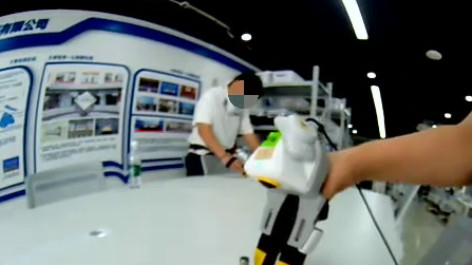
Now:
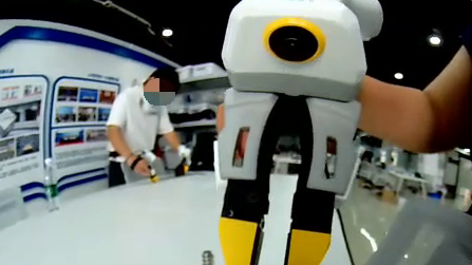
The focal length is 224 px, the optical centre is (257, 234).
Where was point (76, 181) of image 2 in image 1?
[153, 166]
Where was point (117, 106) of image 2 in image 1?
[203, 104]
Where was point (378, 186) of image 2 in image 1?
[444, 212]
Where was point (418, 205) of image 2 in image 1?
[460, 223]
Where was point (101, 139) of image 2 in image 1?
[180, 131]
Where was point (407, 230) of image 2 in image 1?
[448, 244]
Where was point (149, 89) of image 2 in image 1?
[234, 91]
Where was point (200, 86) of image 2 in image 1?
[279, 91]
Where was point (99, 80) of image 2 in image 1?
[180, 76]
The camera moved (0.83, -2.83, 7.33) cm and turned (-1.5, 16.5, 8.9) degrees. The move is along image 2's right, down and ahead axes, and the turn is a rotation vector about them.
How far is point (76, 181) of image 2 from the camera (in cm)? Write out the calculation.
Same point in image 1: (153, 166)
Lens distortion: too large to triangulate
Depth by eye ≈ 169.3 cm
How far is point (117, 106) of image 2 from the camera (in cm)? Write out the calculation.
Same point in image 1: (203, 104)
Lens distortion: too large to triangulate
Depth by eye ≈ 100.7 cm
